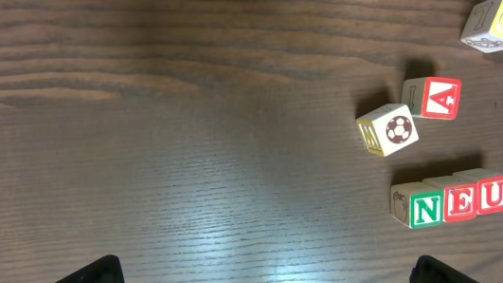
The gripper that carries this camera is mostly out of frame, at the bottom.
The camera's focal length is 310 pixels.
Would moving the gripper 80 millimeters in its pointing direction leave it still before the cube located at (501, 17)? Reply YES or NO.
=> YES
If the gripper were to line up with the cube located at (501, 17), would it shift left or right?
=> right
